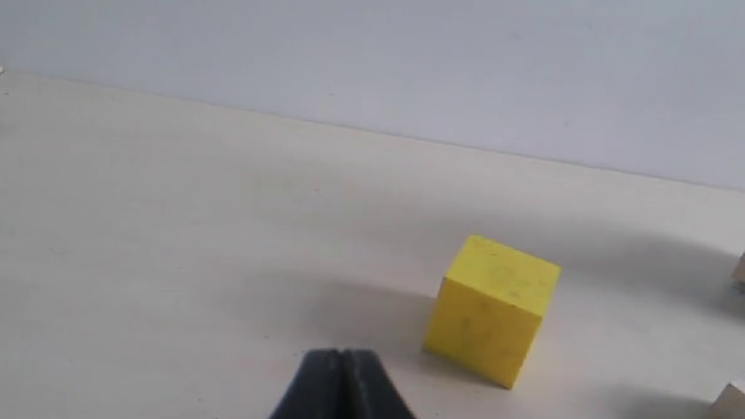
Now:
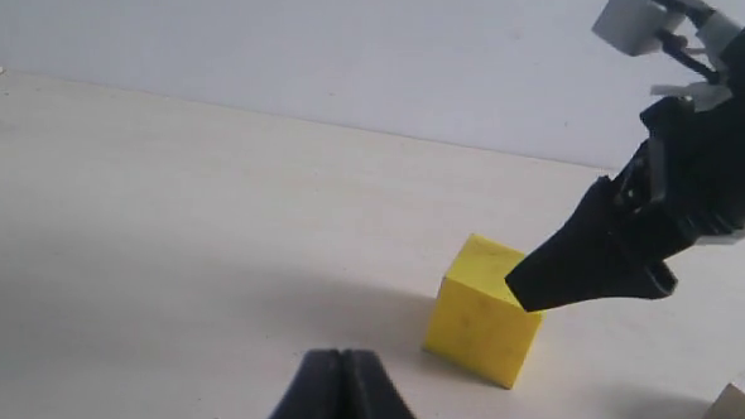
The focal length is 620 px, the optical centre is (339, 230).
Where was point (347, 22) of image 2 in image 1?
[347, 23]
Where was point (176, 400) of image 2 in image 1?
[176, 400]
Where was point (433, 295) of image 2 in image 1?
[434, 296]
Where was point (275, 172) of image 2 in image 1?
[275, 172]
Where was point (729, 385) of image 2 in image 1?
[728, 385]
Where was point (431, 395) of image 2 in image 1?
[431, 395]
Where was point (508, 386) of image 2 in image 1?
[508, 387]
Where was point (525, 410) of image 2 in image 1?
[525, 411]
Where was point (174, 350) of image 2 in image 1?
[174, 350]
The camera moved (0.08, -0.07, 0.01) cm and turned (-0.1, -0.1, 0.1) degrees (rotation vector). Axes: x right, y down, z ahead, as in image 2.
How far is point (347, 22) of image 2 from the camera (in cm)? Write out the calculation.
Same point in image 1: (347, 23)
Lens distortion: small
Corrected for the turn = (347, 23) rotated by (0.1, 0.1, -0.1) degrees = (348, 22)
Shift in x = 348 - 347 = 1 px, too small to triangulate
Depth ≈ 61.6 cm
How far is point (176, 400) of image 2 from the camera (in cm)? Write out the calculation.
Same point in image 1: (176, 400)
Lens distortion: small
Corrected for the turn = (176, 400) rotated by (0.1, 0.1, -0.1) degrees = (178, 399)
Shift in x = 178 - 176 = 2 px, too small to triangulate
Depth ≈ 33.9 cm
